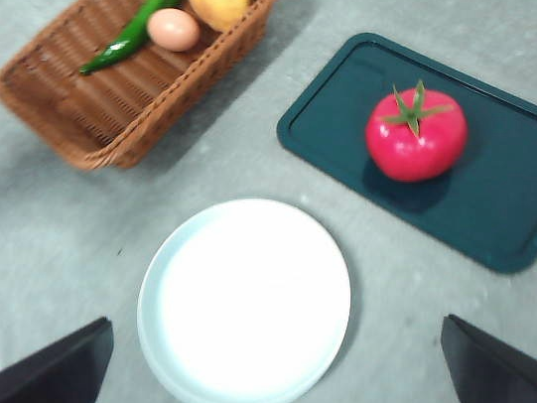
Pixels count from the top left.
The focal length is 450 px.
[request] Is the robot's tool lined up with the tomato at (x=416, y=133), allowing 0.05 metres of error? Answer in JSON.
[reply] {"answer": false}
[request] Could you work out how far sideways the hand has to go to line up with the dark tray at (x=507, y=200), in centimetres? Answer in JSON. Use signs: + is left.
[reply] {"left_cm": -20}
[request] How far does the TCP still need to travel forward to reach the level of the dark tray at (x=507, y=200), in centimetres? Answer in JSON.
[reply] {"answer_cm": 27}
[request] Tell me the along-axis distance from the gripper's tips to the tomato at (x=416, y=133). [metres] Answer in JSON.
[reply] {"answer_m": 0.26}
